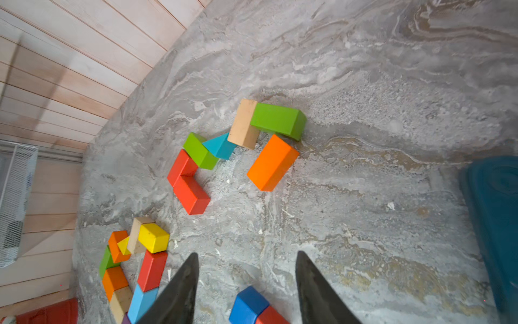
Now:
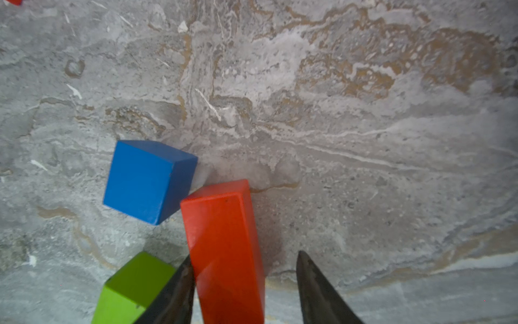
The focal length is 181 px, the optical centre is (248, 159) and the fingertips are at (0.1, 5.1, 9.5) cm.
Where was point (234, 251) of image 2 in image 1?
out of view
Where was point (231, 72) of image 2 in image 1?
[281, 257]
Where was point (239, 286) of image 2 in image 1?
out of view
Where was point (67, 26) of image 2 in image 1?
[217, 224]
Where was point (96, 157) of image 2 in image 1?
[223, 285]
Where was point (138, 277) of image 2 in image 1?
out of view
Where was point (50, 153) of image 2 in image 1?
[206, 278]
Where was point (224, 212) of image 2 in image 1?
out of view
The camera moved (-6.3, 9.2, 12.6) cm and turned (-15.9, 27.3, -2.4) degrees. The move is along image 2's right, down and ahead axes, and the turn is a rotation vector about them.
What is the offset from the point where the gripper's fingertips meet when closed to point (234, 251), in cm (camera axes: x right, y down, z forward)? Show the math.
Same point in image 1: out of view, so can't triangulate
Depth by eye ≈ 7.6 cm
Right of the camera ≈ -0.6 cm
Down from the camera ≈ 3.6 cm
From the fingertips = (right, down, depth) − fingertips = (-0.6, 3.6, 7.6) − (0.1, 5.1, 9.5) = (-0.7, -1.5, -1.9) cm
Between the fingers? no
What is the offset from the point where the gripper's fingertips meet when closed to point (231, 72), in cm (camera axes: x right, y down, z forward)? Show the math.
Same point in image 1: (281, 257)
Lens distortion: small, but non-square pixels can throw off triangulation
Depth by eye ≈ 10.5 cm
Right of the camera ≈ -1.0 cm
Down from the camera ≈ -4.7 cm
From the fingertips = (right, down, depth) − fingertips = (-1.0, -4.7, 10.5) − (0.1, 5.1, 9.5) = (-1.1, -9.8, 1.0) cm
Between the fingers? no
